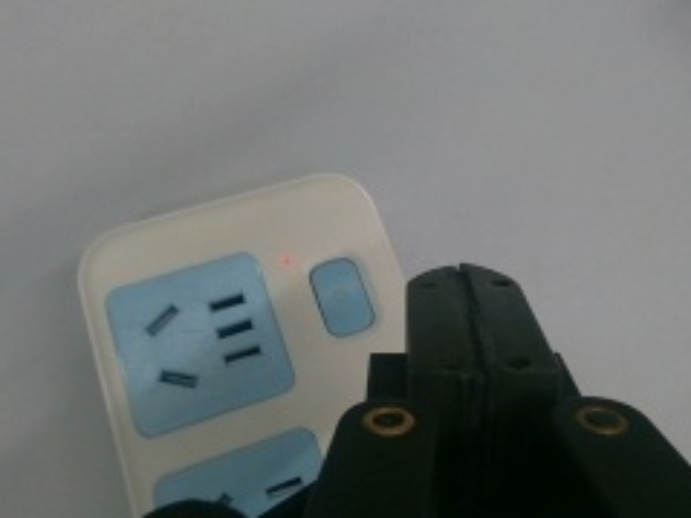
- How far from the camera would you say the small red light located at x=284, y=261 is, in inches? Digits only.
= 5.8
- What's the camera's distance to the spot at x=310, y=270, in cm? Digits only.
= 14.6
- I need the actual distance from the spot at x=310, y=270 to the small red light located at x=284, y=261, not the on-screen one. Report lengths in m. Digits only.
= 0.006
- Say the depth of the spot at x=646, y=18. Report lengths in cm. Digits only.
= 21.5
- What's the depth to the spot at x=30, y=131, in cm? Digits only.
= 18.6
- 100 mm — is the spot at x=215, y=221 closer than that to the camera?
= No
